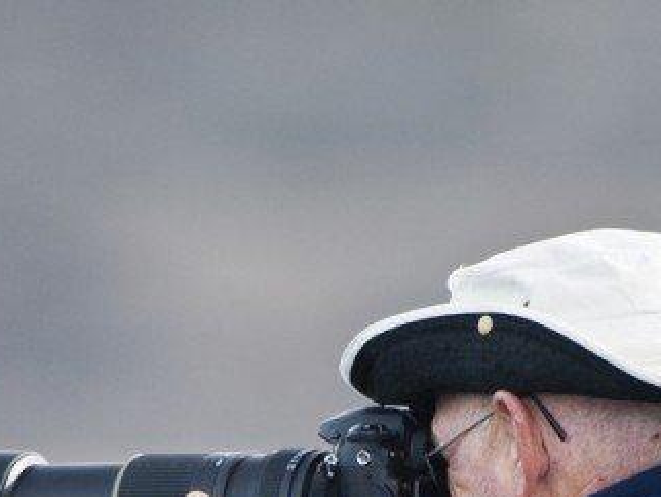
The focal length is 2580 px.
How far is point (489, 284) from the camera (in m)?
1.60
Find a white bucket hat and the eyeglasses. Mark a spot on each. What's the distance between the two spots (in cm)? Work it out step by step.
White bucket hat: at (598, 331), depth ~ 156.1 cm
Eyeglasses: at (487, 417), depth ~ 162.5 cm
Offset in the image plane ~ 8.0 cm
Depth offset = 162.5 - 156.1 = 6.4 cm
Distance = sqrt(offset in the image plane**2 + depth offset**2) = sqrt(8.0**2 + 6.4**2) = 10.2 cm
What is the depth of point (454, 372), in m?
1.62
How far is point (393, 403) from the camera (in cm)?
170.3
